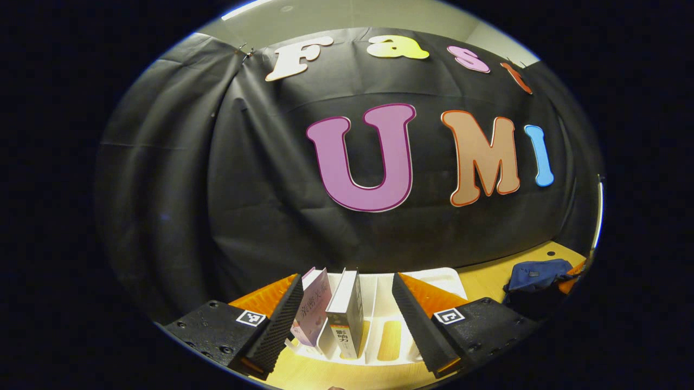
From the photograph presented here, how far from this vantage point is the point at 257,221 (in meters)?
0.50

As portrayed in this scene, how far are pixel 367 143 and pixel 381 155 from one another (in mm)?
54

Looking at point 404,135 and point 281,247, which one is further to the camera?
point 281,247

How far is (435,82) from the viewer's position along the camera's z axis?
1.242 feet

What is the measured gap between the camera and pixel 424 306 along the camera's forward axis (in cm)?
8.2

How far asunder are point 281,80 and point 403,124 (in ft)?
1.67

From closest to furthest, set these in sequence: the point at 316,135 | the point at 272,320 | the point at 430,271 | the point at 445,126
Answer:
the point at 272,320 < the point at 430,271 < the point at 445,126 < the point at 316,135

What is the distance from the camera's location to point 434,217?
1.456 feet

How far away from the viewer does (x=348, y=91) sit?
1.467 ft

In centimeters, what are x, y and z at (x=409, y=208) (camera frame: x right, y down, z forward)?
(16.8, 3.1, 45.2)

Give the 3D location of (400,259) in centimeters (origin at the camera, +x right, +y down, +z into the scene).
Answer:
(17.2, 22.5, 51.3)

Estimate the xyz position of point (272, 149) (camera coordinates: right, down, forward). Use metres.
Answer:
(-0.241, -0.178, 0.507)

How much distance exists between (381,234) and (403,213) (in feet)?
0.33

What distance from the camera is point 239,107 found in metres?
0.46

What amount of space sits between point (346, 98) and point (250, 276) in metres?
0.72

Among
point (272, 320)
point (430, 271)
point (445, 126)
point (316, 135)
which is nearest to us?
point (272, 320)

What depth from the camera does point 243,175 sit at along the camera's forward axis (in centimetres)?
47.7

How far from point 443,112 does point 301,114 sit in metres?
0.43

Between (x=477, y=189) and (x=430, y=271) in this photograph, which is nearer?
(x=430, y=271)

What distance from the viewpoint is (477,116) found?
36.3cm

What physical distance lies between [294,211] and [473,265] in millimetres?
666

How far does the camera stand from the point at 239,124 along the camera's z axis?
1.515ft
